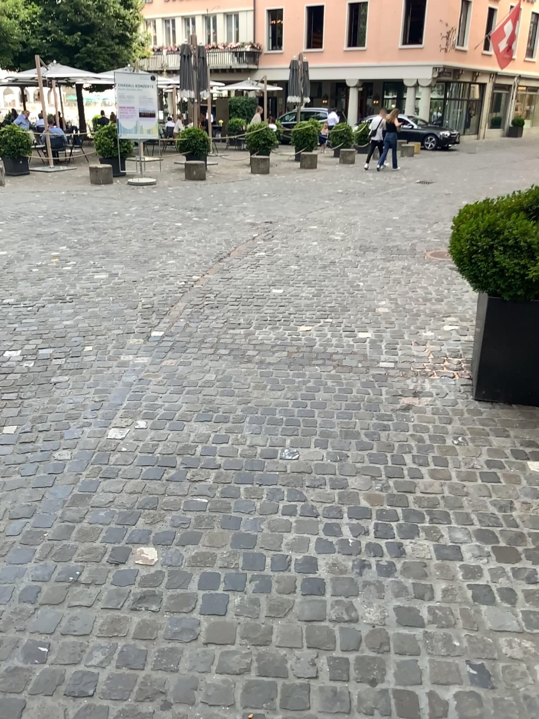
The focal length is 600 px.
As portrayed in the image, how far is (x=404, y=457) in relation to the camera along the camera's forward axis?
2.82 meters

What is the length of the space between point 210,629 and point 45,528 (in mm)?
855

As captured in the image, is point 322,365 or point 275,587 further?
point 322,365

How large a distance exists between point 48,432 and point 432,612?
81.7 inches

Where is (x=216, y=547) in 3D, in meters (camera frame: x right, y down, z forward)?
(-0.19, 0.73, 2.22)

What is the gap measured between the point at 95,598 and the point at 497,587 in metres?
1.34

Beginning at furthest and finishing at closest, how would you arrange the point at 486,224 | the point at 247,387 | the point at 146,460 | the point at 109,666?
the point at 247,387, the point at 486,224, the point at 146,460, the point at 109,666

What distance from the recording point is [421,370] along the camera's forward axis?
3.80 metres

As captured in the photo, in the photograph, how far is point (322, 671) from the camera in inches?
67.1

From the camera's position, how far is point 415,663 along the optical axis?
5.66 ft

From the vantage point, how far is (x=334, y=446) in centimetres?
293

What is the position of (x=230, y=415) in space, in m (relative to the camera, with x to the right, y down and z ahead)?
(-0.21, 0.35, 3.25)

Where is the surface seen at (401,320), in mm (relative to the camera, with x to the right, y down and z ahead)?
(1048, -247, 4695)

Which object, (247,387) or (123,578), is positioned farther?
(247,387)

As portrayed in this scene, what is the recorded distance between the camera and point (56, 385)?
3660mm

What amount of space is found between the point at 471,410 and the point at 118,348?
2.41 m

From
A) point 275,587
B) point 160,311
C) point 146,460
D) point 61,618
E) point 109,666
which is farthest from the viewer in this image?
point 160,311

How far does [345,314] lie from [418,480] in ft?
7.82

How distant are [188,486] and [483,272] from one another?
6.03ft

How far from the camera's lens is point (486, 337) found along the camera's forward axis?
10.5 ft

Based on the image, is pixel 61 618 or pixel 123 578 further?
pixel 123 578

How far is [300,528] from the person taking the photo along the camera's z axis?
7.64ft

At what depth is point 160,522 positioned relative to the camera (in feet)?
7.75
